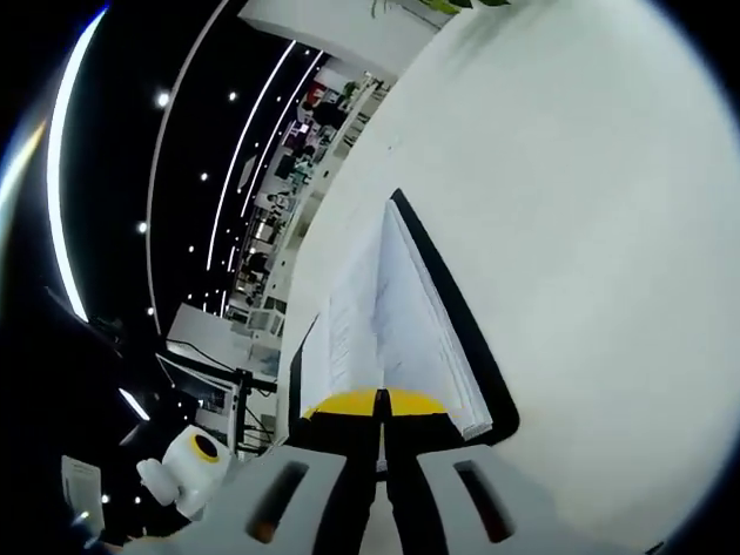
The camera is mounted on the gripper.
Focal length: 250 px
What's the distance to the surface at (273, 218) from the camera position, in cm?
566.0 cm
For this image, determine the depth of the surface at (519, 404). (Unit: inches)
3.9 in
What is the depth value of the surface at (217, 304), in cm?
533.0 cm
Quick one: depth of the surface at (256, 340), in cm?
337.5 cm
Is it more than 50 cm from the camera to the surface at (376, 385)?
no
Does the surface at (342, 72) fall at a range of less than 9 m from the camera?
yes
